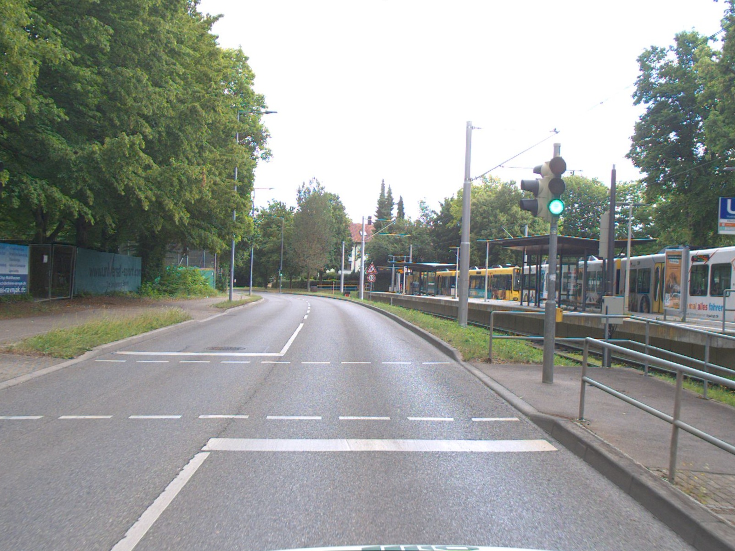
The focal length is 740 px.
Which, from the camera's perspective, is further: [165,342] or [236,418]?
[165,342]

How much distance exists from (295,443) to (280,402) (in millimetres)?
2179

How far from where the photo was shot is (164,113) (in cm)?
2296

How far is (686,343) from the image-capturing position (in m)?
19.7

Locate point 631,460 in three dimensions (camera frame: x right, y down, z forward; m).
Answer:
(2.08, 1.39, 5.80)

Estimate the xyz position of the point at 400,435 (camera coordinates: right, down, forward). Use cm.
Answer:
(33, 152, 740)

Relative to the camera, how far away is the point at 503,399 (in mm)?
9679

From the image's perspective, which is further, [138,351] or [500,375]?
[138,351]

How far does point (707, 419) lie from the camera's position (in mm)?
8840

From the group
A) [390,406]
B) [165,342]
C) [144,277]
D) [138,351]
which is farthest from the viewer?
[144,277]

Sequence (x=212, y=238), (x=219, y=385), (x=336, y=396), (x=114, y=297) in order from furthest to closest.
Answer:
1. (x=114, y=297)
2. (x=212, y=238)
3. (x=219, y=385)
4. (x=336, y=396)

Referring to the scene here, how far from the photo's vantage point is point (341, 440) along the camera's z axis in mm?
7160

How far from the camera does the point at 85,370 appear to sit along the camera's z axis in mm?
12186

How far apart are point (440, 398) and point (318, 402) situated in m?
1.66

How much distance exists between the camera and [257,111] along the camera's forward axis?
47908 millimetres

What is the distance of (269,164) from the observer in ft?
151

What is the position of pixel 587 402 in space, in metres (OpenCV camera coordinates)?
(2.77, 1.52, 9.29)

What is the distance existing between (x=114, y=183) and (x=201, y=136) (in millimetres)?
4307

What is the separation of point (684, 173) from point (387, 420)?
122 feet

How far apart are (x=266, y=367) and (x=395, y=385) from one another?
299 centimetres

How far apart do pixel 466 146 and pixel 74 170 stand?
12.8m

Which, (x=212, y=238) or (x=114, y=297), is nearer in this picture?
(x=212, y=238)

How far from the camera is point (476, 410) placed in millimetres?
8854
